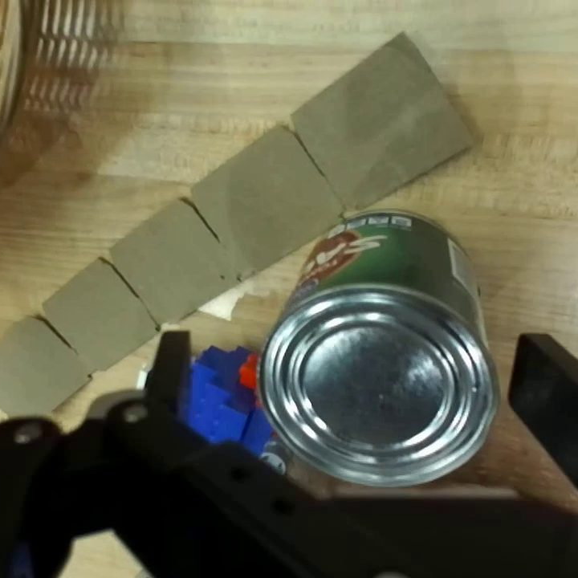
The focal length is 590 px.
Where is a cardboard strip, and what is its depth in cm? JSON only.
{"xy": [381, 129], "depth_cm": 20.2}
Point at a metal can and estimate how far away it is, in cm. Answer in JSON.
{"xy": [377, 374], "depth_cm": 15.6}
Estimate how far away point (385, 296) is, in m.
0.150
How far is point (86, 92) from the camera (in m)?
0.237
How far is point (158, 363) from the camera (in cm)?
13.5
